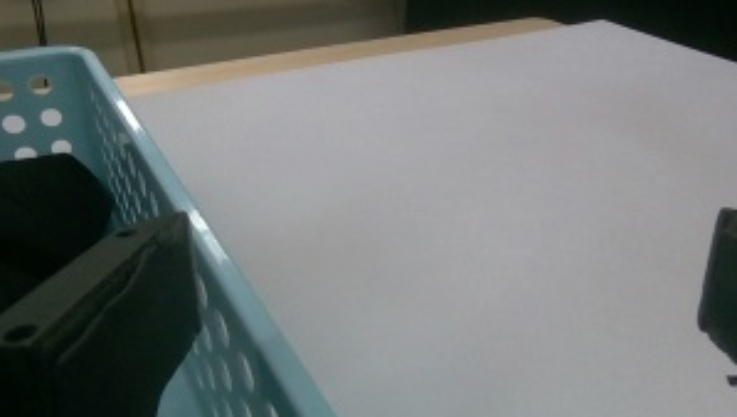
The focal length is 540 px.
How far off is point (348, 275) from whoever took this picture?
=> 10.1 inches.
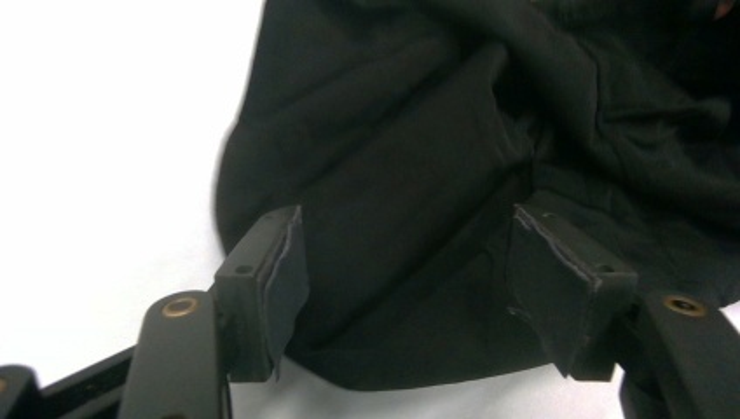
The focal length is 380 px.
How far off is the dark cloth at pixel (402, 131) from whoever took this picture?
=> 6.3 inches.
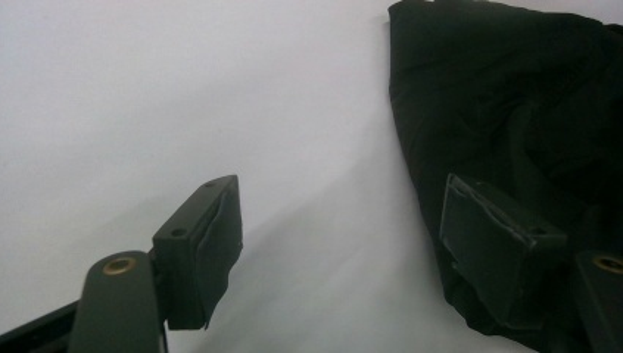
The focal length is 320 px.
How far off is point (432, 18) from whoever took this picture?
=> 7.0 inches.
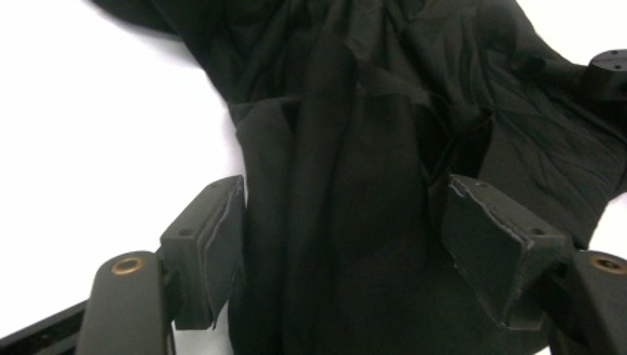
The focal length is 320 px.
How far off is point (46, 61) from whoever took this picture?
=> 5.1 inches.
